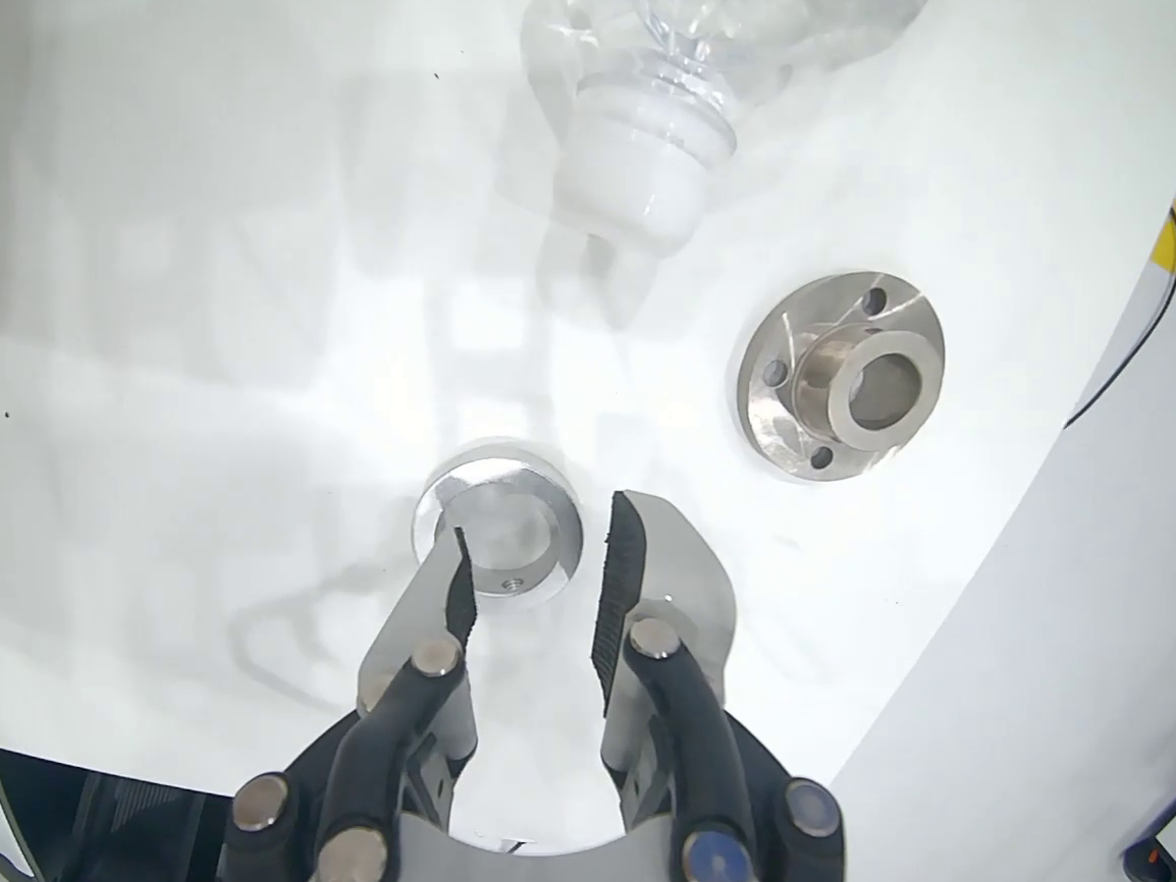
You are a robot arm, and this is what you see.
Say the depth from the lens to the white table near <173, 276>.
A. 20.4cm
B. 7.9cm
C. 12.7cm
C
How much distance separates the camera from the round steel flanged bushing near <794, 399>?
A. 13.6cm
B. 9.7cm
A
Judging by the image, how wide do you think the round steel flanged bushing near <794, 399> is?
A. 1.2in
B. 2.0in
B
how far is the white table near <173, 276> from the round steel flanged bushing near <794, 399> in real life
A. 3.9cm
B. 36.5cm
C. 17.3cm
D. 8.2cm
C
